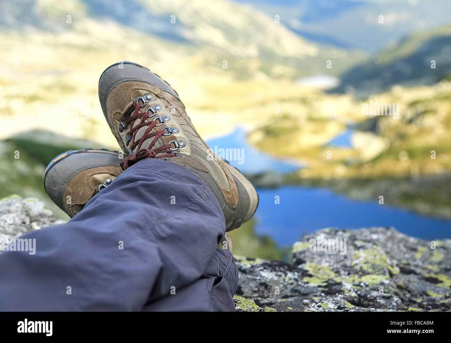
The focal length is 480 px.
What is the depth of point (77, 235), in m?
0.392
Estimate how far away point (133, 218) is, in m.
0.405
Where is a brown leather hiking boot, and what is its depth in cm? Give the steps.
Position in the image: (169, 136)
Edges: (103, 73), (252, 214)
Size in pixels = sqrt((252 - 103)^2 + (214 - 73)^2) = 205 px
Real size: about 27.0 cm
Distance from the camera = focal length * real size / size in pixels = 480 * 27.0 / 205 = 63.2 cm
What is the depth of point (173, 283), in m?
0.390
